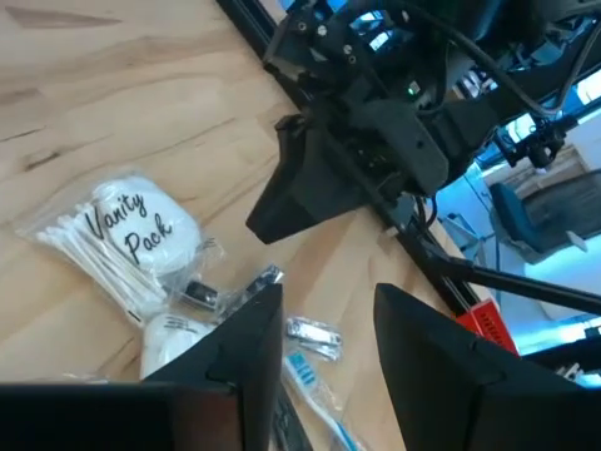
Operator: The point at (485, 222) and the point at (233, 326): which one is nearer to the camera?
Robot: Should be the point at (233, 326).
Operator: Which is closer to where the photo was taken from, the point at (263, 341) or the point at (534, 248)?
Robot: The nearer one is the point at (263, 341).
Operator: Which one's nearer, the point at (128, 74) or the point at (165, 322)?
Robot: Looks like the point at (165, 322).
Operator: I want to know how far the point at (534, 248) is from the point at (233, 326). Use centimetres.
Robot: Close to 346.4 cm.
